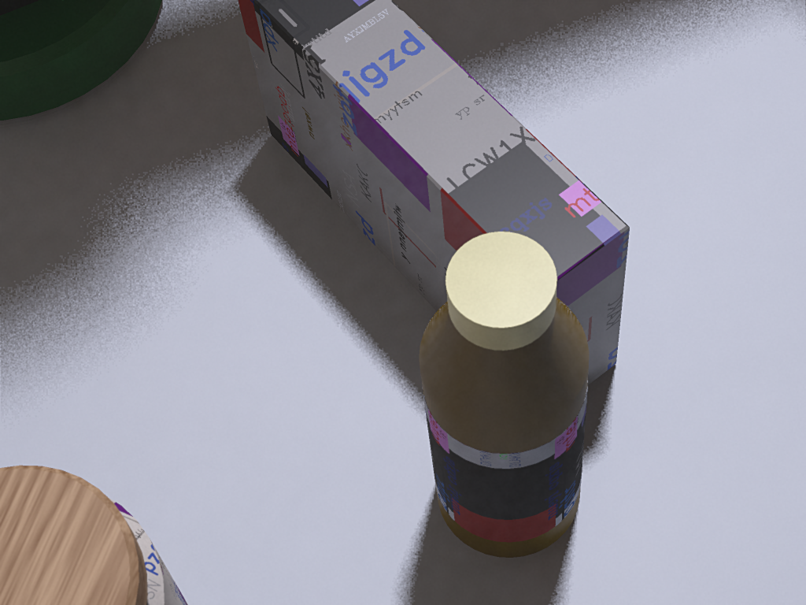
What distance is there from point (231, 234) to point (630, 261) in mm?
154

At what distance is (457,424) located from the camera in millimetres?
462

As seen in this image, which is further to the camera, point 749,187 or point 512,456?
point 749,187

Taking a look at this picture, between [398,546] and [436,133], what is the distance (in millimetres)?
143

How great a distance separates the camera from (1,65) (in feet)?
2.045

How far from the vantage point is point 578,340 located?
18.10 inches

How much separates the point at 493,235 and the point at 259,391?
17.4 cm

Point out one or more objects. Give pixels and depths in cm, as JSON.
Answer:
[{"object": "box", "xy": [428, 154], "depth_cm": 51.5}]

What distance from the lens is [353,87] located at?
1.738 feet

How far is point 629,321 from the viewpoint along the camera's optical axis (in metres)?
0.587

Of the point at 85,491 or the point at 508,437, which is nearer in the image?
the point at 85,491

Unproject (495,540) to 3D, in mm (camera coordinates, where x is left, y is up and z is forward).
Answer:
(-31, -79, 531)

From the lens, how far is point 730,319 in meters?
0.584

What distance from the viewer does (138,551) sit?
1.393 ft

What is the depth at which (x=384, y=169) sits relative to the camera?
0.544 m

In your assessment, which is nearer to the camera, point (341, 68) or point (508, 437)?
point (508, 437)

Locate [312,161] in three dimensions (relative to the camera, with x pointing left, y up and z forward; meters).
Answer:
(0.035, 0.054, 0.611)
